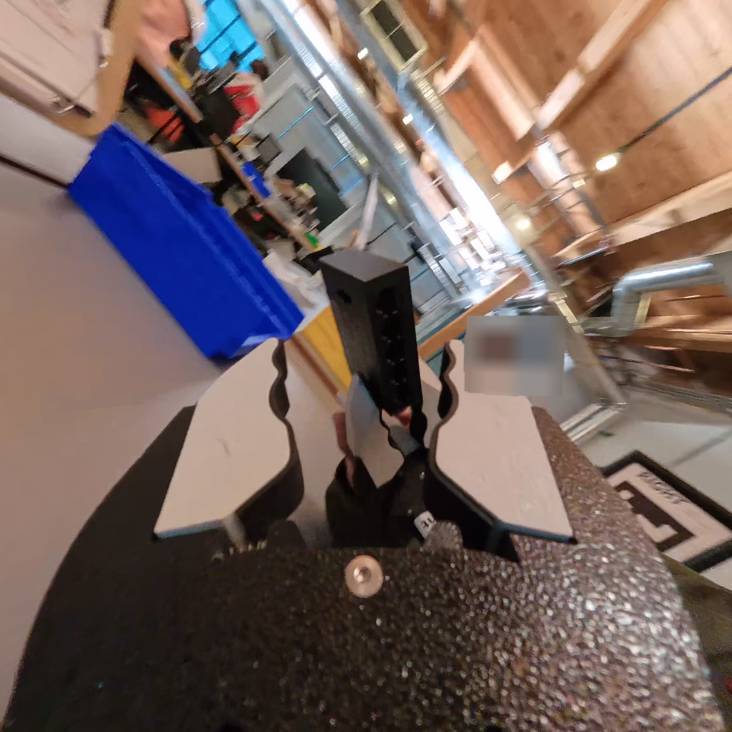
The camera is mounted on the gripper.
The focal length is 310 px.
Estimate the distance between the camera and point (605, 311). (in metres) A rough figure will do. Use a full sentence. The camera is separated from point (605, 311) by 3.5 m.
Estimate the distance between the camera and point (599, 238). (in metres) A rough figure will do. Use a full sentence. The camera is separated from point (599, 238) by 3.1 m.
Estimate the distance between the camera and point (627, 467). (in metres) A rough figure will do. Use a full sentence. The camera is separated from point (627, 467) by 0.7 m.
Estimate the distance between the camera and point (183, 382). (in metres) A rough figure will do. Use a full sentence. The camera is separated from point (183, 382) by 0.3 m.
Estimate the distance between the camera and point (634, 181). (in metres) A rough figure will do. Use a full sentence. The camera is separated from point (634, 181) by 2.8 m.
